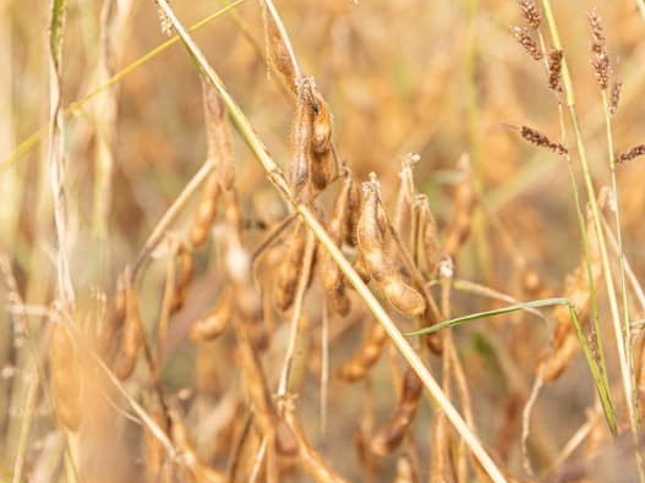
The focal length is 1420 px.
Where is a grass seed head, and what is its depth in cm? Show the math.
Location: (599, 50)
Edges: (592, 10), (603, 89)
Apparent span = √((603 - 592)² + (89 - 10)²) = 80 px
Physical span ≈ 2.7 cm
Distance = focal length · physical span / apparent span = 1420 · 2.7 / 80 = 47.9 cm
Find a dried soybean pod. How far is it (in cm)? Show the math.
Location: (328, 262)
Edges: (333, 312), (348, 173)
Apparent span = √((348 - 333)² + (312 - 173)²) = 140 px
Physical span ≈ 5.0 cm
Distance = focal length · physical span / apparent span = 1420 · 5.0 / 140 = 50.7 cm
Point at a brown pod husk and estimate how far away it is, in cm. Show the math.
Location: (381, 257)
Edges: (362, 184), (406, 314)
Apparent span = √((406 - 362)² + (314 - 184)²) = 137 px
Physical span ≈ 4.7 cm
Distance = focal length · physical span / apparent span = 1420 · 4.7 / 137 = 48.7 cm
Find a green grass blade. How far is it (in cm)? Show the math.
Location: (491, 314)
Edges: (403, 333), (569, 300)
Apparent span = √((569 - 403)² + (333 - 300)²) = 169 px
Physical span ≈ 5.8 cm
Distance = focal length · physical span / apparent span = 1420 · 5.8 / 169 = 48.7 cm
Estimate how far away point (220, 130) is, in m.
0.521
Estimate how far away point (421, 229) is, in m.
0.518
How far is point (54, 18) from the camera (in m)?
0.512
